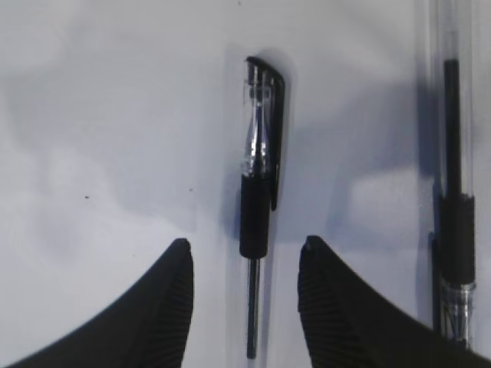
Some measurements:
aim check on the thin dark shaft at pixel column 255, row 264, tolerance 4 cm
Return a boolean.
true

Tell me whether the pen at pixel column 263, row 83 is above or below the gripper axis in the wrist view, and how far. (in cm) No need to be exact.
Around 5 cm up, I think.

